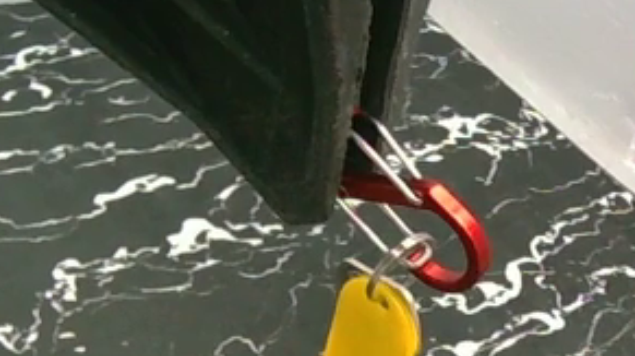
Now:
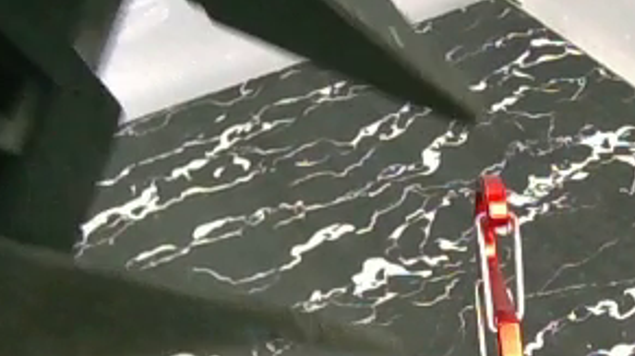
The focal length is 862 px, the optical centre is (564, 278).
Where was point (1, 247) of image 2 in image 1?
out of view
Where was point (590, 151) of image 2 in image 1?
[446, 134]
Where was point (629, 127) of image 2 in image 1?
[489, 115]
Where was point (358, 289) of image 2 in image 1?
[174, 251]
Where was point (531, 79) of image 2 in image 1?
hidden
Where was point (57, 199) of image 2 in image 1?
moved
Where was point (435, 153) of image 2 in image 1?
hidden
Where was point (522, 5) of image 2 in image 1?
out of view
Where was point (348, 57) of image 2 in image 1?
moved
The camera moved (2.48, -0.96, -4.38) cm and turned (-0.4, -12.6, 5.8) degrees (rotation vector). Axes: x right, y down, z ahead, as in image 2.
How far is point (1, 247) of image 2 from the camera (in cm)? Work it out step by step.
Same point in image 1: out of view, so can't triangulate
Depth by eye ≈ 12.2 cm
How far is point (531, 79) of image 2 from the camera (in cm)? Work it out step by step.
Same point in image 1: hidden, so can't triangulate
Depth by eye ≈ 82.7 cm
